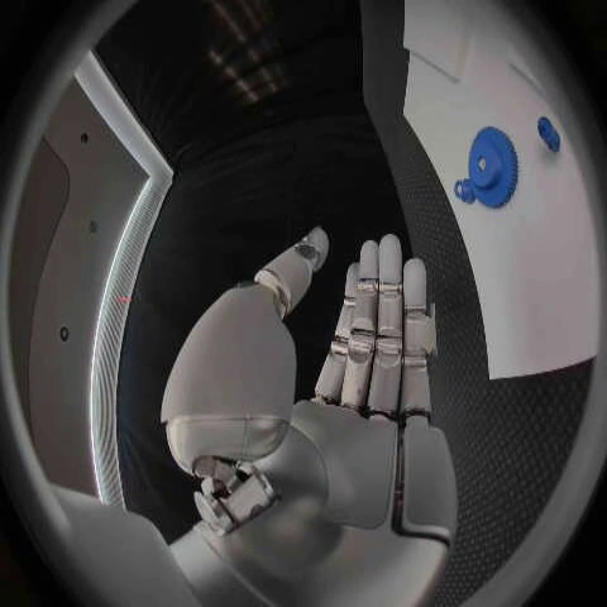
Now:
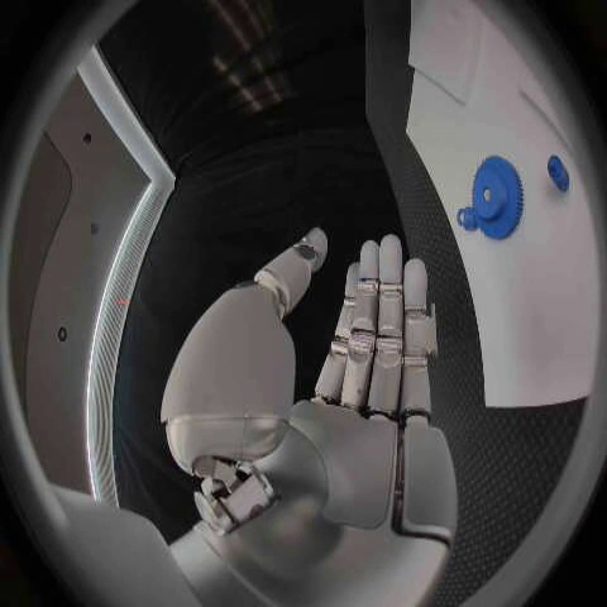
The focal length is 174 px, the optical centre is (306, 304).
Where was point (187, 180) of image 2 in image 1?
[186, 173]
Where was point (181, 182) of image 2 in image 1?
[179, 176]
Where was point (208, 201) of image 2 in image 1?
[207, 193]
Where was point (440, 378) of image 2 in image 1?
[443, 356]
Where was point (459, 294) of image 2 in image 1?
[459, 268]
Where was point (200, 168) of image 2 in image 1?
[198, 162]
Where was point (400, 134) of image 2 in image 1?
[397, 116]
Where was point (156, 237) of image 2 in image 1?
[156, 232]
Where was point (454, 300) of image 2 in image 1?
[454, 275]
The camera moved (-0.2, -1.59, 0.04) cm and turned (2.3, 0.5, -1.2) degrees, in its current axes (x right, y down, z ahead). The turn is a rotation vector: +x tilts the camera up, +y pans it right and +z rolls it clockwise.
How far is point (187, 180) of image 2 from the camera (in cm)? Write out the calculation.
Match in image 1: (186, 173)
Lens distortion: too large to triangulate
Estimated depth ≈ 113.7 cm
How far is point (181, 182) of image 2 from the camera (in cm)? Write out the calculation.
Match in image 1: (179, 176)
Lens distortion: too large to triangulate
Estimated depth ≈ 116.3 cm
